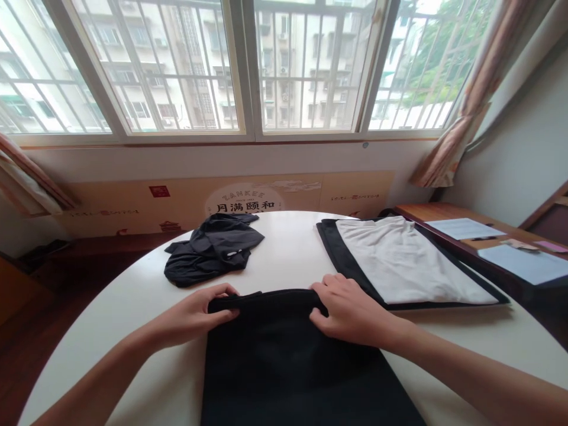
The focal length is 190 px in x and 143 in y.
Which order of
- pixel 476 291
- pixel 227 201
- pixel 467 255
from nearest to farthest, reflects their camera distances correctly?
pixel 476 291 < pixel 467 255 < pixel 227 201

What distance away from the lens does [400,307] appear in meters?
0.315

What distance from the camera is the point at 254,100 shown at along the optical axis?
3.480 ft

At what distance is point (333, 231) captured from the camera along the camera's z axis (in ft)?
1.785

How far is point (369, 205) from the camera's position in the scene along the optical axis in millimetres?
1654

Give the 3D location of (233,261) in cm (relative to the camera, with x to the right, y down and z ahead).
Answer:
(-11.9, 15.1, 43.3)

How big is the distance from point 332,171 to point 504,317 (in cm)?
124.2

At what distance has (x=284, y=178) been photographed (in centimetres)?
135.7

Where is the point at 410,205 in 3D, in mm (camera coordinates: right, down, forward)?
(960, -73, 1471)

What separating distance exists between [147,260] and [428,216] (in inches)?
59.01

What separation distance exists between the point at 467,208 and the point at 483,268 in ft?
2.522

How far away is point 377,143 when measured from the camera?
4.398 feet

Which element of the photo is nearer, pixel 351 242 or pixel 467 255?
pixel 351 242

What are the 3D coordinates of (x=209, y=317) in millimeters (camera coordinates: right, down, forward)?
(-104, 191, 256)

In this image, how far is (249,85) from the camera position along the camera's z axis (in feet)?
3.347

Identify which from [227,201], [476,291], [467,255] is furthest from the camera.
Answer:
[227,201]

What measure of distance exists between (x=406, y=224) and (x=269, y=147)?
3.291 feet

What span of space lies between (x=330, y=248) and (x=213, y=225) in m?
0.359

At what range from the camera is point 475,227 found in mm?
1082

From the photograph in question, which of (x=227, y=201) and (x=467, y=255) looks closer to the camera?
(x=467, y=255)

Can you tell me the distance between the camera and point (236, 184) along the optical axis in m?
1.311

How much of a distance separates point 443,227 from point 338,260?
102.2cm
